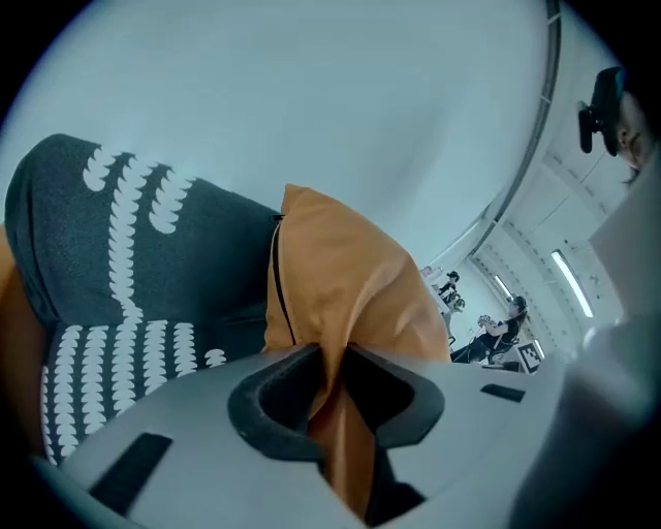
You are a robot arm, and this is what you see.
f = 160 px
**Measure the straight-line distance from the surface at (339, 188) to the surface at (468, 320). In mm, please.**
I get 5626 mm.

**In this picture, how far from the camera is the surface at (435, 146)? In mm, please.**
Roughly 370 mm from the viewpoint.

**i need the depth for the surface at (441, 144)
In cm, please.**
Looks like 37.1 cm.

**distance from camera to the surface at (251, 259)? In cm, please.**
Estimated at 29.4 cm.

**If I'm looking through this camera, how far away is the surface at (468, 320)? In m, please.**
It's 3.702 m away.

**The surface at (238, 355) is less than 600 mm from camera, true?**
Yes.

